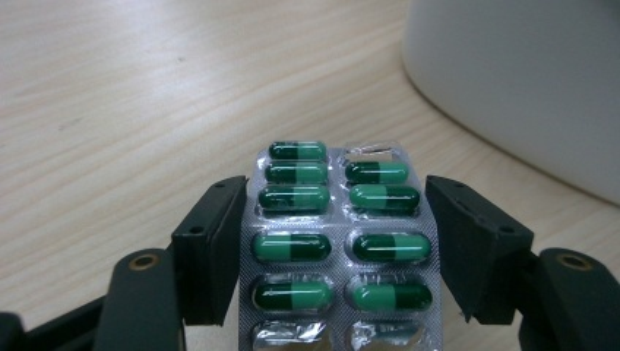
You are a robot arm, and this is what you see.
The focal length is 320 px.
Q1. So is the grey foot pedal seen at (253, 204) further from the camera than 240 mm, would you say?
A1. Not found

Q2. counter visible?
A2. Yes

